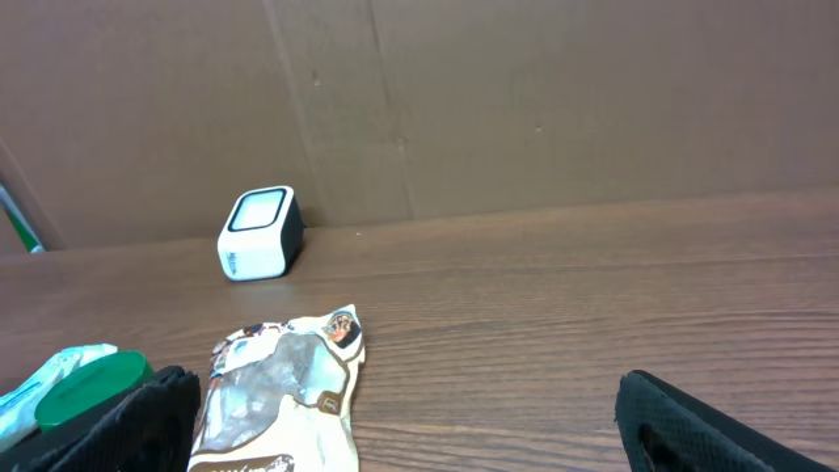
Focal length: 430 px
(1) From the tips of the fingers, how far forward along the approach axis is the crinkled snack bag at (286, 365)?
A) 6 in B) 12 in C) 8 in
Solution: C
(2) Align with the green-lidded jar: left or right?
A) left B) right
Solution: A
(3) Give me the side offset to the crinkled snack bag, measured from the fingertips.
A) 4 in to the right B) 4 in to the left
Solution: B
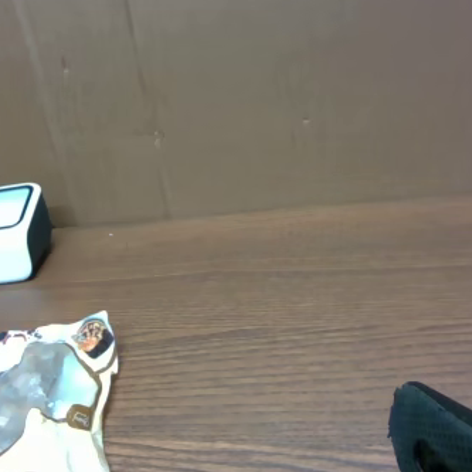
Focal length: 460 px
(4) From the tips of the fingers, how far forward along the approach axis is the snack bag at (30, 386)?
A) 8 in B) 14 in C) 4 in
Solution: A
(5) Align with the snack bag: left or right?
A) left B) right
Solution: A
